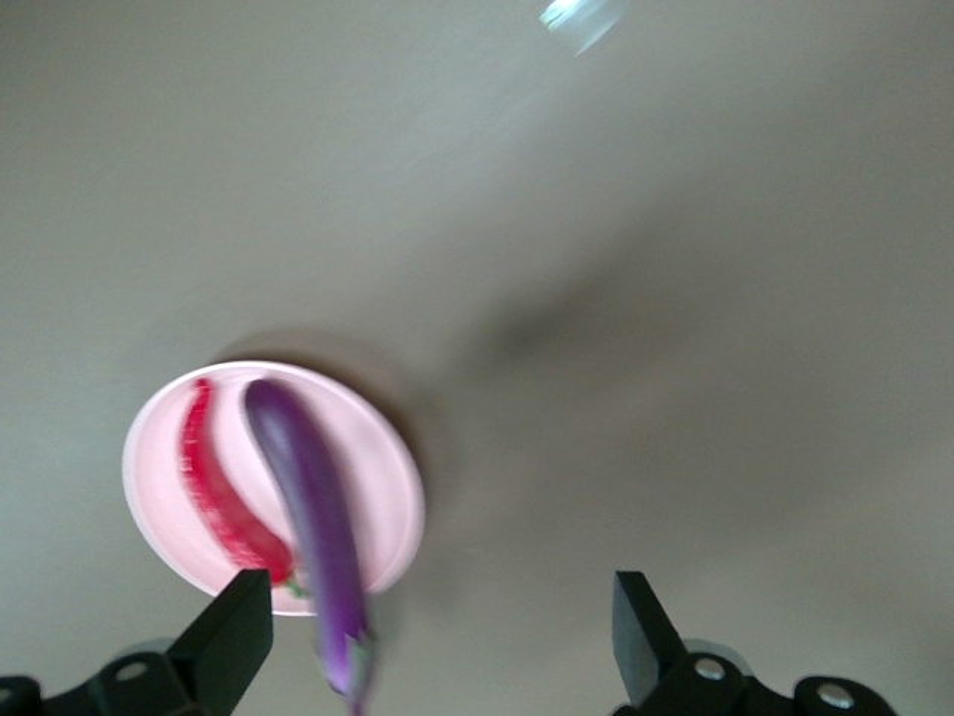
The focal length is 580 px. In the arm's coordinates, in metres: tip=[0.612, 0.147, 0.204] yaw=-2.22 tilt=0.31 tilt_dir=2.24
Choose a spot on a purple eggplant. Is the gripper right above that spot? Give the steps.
Purple eggplant: at (309, 522)
Where the gripper would land: (491, 331)
Error right in the picture ≈ -0.115 m
Error up in the picture ≈ -0.110 m
Picture right, in the arm's axes = (cos(yaw), sin(yaw)) = (cos(-2.22), sin(-2.22)) = (-0.605, -0.797)
Picture up, in the arm's axes = (-sin(yaw), cos(yaw)) = (0.797, -0.605)
Move = error right * picture right + error up * picture up = -0.115 * (-0.605, -0.797) + (-0.110) * (0.797, -0.605) = (-0.018, 0.158) m
Goal = tip + move = (0.612, 0.147) + (-0.018, 0.158) = (0.594, 0.305) m
Length of the move = sqrt((-0.018)^2 + 0.158^2) = 0.159 m
Lined up (within 0.02 m)? 0.159 >= 0.02, so no
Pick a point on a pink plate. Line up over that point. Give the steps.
Pink plate: at (157, 464)
Where the gripper would land: (491, 331)
Error right in the picture ≈ -0.233 m
Error up in the picture ≈ -0.090 m
Picture right, in the arm's axes = (cos(yaw), sin(yaw)) = (cos(-2.22), sin(-2.22)) = (-0.605, -0.797)
Picture up, in the arm's axes = (-sin(yaw), cos(yaw)) = (0.797, -0.605)
Move = error right * picture right + error up * picture up = -0.233 * (-0.605, -0.797) + (-0.090) * (0.797, -0.605) = (0.069, 0.240) m
Goal = tip + move = (0.612, 0.147) + (0.069, 0.240) = (0.681, 0.387) m
Length of the move = sqrt(0.069^2 + 0.240^2) = 0.250 m
Already lined up (within 0.02 m)? 0.250 >= 0.02, so no
